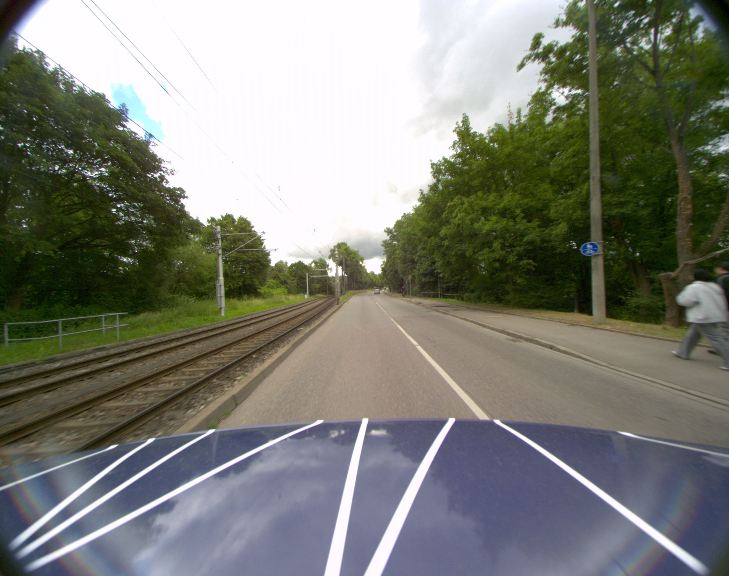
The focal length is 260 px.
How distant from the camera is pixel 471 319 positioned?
12.5m

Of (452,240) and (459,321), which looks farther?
(452,240)

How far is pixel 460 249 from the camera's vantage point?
15733mm

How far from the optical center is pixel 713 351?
4.19 meters

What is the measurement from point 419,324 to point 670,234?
34.6ft

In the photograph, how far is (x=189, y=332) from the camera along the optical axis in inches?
530

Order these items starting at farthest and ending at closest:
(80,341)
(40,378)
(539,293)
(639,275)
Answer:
(539,293), (639,275), (80,341), (40,378)

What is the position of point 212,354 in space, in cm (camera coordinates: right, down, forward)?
(-483, 199, 804)

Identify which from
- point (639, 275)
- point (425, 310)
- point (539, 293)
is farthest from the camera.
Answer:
point (425, 310)

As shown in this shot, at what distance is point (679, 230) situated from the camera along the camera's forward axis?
27.7ft

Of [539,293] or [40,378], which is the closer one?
[40,378]

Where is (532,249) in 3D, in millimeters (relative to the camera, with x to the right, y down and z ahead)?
(7873, -1941, 12099)

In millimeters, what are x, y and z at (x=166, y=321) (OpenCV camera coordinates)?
(-11445, 1771, 14730)

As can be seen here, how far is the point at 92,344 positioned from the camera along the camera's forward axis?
945cm

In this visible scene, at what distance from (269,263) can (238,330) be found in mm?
25567

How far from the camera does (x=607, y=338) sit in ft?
24.1

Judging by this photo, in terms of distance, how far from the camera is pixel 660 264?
407 inches

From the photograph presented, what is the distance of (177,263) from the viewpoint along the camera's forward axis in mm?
22062

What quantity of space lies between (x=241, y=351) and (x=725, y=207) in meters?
18.4

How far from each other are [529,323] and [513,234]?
458 cm

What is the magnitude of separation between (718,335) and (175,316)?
21.3 metres

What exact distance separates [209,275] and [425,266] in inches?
1023

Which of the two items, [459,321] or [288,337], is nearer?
[288,337]
